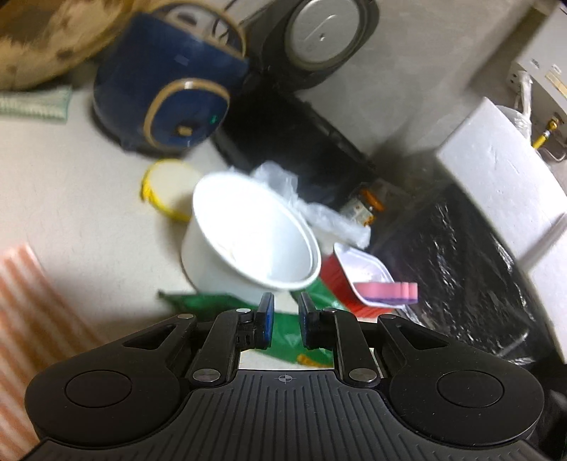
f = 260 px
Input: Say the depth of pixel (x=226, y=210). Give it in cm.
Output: 27.8 cm.
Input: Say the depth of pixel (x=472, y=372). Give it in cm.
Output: 5.1 cm.
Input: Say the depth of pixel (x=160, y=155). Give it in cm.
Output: 36.0 cm.
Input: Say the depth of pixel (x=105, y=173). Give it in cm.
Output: 26.3 cm.
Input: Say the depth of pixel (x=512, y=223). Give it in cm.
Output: 34.3 cm.
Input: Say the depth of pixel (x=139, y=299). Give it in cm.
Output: 20.2 cm.
